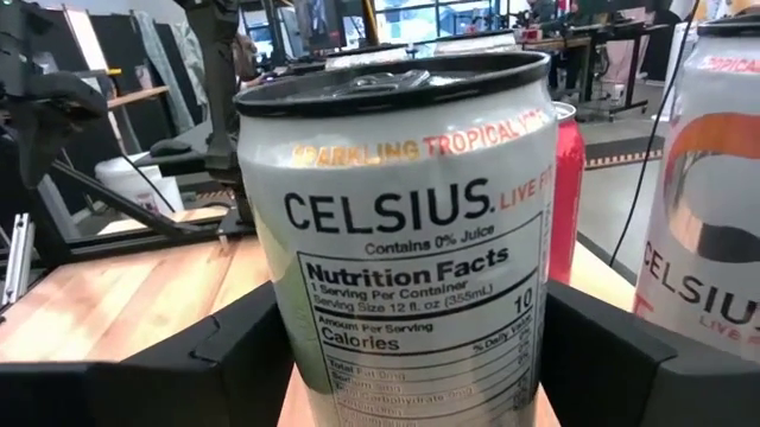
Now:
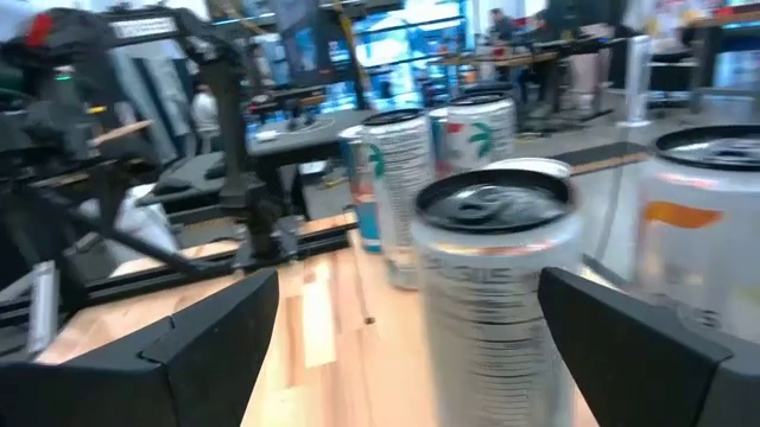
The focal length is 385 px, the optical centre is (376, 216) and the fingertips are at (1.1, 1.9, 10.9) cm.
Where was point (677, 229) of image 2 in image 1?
[730, 161]
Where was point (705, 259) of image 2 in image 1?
out of view
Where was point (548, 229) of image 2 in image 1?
[475, 106]
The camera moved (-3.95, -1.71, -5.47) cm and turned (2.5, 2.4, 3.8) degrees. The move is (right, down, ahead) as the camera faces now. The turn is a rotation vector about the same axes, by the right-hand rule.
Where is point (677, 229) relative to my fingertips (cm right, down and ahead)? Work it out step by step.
Match in image 1: (730, 161)
Lens distortion: small
With the camera's turn undone = (730, 161) rotated by (-2.5, -2.4, -3.8) degrees = (696, 158)
Disparity in y = 158 - 229 = -71 px
Pixels from centre = 158 - 216 = -58 px
Depth = (focal length · move down - pixels from centre · move ahead) / disparity = (385 · (-1.71) - (-58) · (-5.47)) / (-71) = (-658.35 - 317.26) / (-71) = -975.61 / (-71) = 13.7 cm
Right of the camera ≈ 10.9 cm
Down from the camera ≈ 0.5 cm
From the fingertips = (right, down, depth) - fingertips = (10.9, 0.5, 13.7) - (1.1, 1.9, 10.9) = (9.8, -1.4, 2.8) cm
Is that point where the fingertips would close? no
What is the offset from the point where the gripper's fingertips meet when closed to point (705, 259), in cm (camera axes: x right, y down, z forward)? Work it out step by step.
Match in image 1: out of view, so can't triangulate
Estimated depth ≈ 13.0 cm
Right of the camera ≈ 11.3 cm
Down from the camera ≈ 1.5 cm
From the fingertips = (right, down, depth) - fingertips = (11.3, 1.5, 13.0) - (1.1, 1.9, 10.9) = (10.2, -0.4, 2.1) cm
Is that point where the fingertips would close? no
